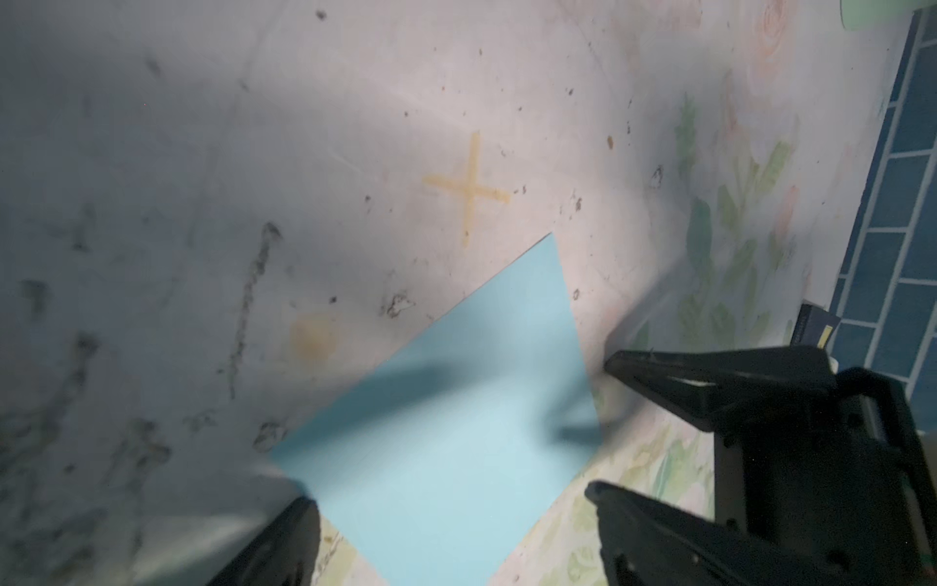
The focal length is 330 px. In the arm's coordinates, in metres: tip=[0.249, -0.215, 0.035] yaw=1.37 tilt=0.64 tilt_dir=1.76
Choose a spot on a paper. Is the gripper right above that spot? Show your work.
Paper: pixel (437, 460)
Where the gripper would land: (420, 455)
Gap right in the picture ~ 0.007 m
Gap up in the picture ~ -0.005 m
Picture right, in the arm's axes = (cos(yaw), sin(yaw)) = (cos(1.37), sin(1.37)) = (0.199, 0.980)
Picture up, in the arm's axes = (-sin(yaw), cos(yaw)) = (-0.980, 0.199)
Move = gap right * picture right + gap up * picture up = 0.007 * (0.199, 0.980) + (-0.005) * (-0.980, 0.199) = (0.006, 0.006) m
Target = tip + move = (0.249, -0.215) + (0.006, 0.006) = (0.255, -0.209) m
Length of the move = sqrt(0.006**2 + 0.006**2) = 0.008 m
Lined up (within 0.02 m)? 0.008 < 0.02, so yes
